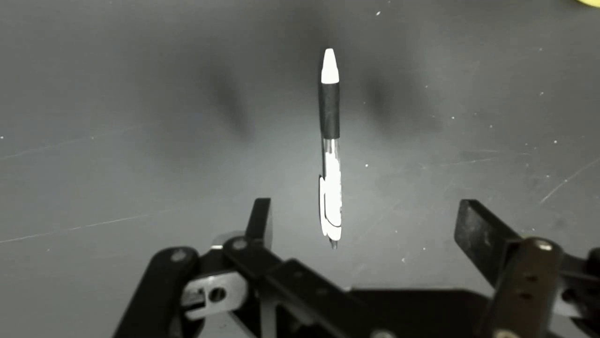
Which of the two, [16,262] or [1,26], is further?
[16,262]

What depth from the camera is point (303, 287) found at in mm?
87

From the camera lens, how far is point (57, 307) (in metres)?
0.260

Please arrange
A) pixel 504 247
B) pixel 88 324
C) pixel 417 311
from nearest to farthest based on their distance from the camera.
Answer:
pixel 417 311 < pixel 504 247 < pixel 88 324

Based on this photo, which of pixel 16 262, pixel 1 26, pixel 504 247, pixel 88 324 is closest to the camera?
pixel 504 247

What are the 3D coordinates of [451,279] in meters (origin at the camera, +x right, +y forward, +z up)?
(0.125, 0.286, -0.090)

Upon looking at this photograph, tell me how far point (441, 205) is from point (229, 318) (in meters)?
0.190

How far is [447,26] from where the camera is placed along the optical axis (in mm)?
210

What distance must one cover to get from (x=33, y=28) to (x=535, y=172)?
0.337 metres

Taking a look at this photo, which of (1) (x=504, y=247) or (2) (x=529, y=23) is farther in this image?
(2) (x=529, y=23)

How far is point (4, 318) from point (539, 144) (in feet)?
1.362

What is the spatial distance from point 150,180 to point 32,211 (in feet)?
0.266

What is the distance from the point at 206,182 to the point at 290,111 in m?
0.074

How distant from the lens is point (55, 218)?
0.232 m

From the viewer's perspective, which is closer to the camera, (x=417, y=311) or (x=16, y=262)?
(x=417, y=311)

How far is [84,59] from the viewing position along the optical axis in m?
0.197

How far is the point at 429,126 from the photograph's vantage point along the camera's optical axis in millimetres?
233

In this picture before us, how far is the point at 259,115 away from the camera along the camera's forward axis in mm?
219

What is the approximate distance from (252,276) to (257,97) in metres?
0.140

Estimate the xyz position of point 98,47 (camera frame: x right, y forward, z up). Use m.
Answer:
(-0.116, 0.196, 0.070)

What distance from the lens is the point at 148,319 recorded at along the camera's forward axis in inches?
3.24

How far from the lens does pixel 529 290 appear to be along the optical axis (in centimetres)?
8.6

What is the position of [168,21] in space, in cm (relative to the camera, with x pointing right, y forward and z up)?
(-7.5, 19.4, 8.4)
